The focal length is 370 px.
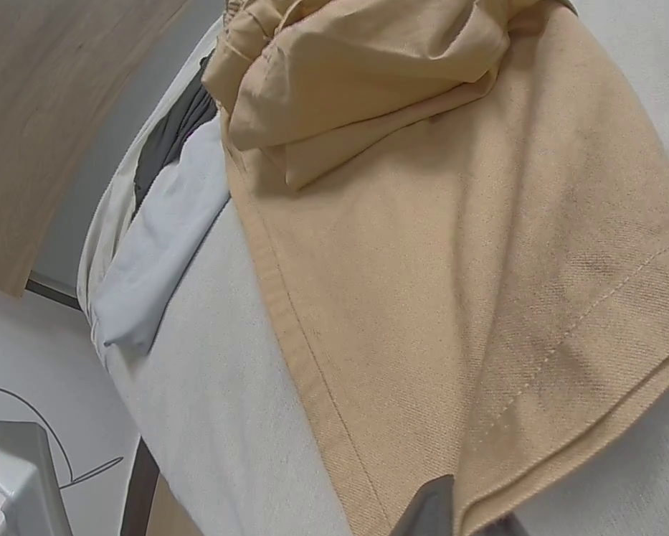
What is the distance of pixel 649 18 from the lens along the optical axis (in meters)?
0.140

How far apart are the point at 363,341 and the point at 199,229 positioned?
260 millimetres

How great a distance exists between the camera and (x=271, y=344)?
0.788ft

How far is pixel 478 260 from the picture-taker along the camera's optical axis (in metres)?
0.137

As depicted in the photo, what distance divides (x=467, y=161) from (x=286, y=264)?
0.387 feet

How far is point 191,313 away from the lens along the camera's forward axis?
33.3 cm

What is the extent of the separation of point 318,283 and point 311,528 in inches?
5.05

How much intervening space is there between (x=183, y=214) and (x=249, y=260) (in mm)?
152

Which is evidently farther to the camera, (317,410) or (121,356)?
(121,356)

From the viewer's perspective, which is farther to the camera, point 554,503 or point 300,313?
point 300,313

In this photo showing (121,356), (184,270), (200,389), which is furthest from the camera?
(121,356)

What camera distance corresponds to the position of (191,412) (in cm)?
28.5

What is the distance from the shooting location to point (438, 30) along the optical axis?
0.525ft

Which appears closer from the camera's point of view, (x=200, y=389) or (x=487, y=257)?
(x=487, y=257)

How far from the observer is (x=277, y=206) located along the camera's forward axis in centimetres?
26.1

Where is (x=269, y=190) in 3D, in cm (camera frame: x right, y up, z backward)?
(-4.8, 5.6, -27.8)

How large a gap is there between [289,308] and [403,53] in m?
0.142

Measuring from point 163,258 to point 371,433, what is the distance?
0.315m

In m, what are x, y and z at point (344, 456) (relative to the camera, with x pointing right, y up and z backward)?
(0.001, -0.080, -0.151)

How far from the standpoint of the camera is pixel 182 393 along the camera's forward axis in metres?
0.303

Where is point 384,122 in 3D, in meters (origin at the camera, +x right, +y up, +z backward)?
(0.026, 0.084, -0.207)

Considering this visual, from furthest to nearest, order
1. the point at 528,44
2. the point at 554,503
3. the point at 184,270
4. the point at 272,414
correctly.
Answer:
the point at 184,270 > the point at 272,414 > the point at 528,44 > the point at 554,503

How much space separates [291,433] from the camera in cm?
20.2
